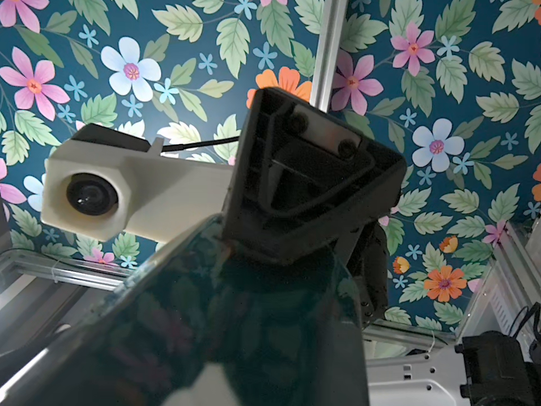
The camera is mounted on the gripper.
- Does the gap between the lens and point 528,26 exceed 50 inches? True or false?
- False.
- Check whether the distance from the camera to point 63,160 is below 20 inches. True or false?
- True.
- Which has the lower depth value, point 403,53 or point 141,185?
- Point 141,185.
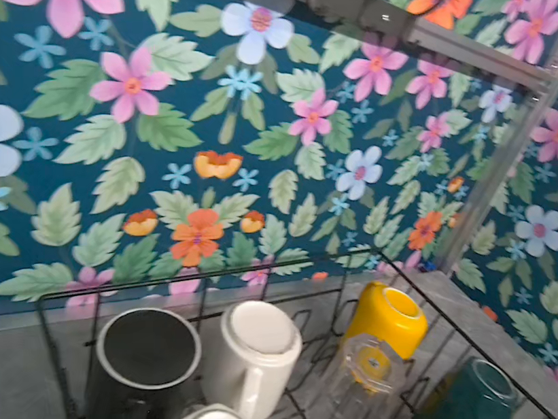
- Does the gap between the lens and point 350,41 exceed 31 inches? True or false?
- False.
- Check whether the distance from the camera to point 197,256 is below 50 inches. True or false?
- True.
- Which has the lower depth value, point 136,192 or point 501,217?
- Point 136,192.
